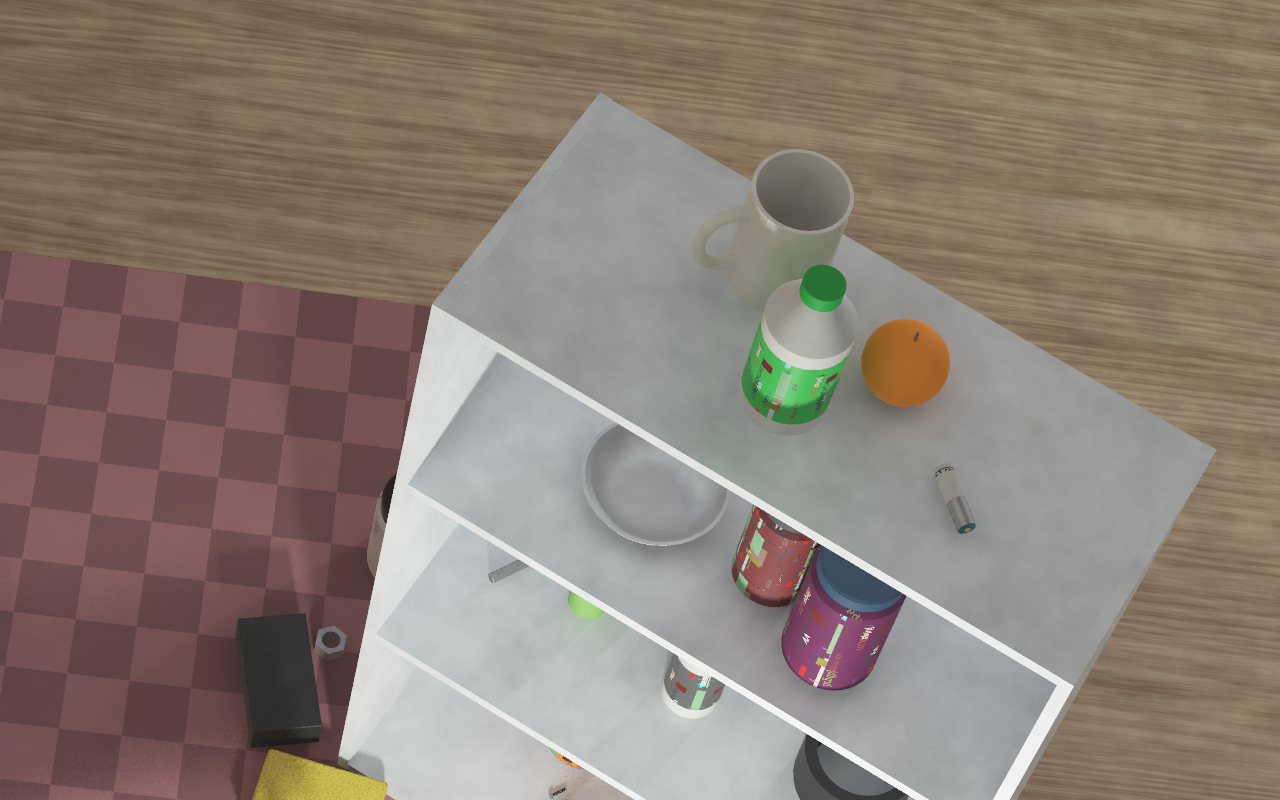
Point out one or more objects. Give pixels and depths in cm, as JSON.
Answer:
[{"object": "bowl", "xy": [648, 490], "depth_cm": 279.0}, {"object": "box", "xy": [278, 680], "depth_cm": 317.2}]

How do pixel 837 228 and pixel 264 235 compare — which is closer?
pixel 837 228

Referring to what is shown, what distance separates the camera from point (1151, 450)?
2.597 metres

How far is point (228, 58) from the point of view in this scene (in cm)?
451.7

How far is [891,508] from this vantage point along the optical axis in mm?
2535

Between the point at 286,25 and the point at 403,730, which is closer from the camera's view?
the point at 403,730

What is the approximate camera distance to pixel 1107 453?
259.0cm

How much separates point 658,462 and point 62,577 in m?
0.685

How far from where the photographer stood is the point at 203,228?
4.377 metres

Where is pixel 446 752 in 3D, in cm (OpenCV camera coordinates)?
(-17.0, 31.0, 318.7)

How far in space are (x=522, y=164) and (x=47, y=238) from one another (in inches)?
23.46

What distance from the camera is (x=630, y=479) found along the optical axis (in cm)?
279.3

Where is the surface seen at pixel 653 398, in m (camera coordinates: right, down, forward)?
(0.009, -0.001, 2.552)

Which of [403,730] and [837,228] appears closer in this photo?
[837,228]

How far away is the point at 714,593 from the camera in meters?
2.756

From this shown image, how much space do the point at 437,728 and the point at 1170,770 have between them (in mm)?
1283

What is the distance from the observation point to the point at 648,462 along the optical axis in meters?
2.804

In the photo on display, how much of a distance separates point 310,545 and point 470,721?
0.746 feet
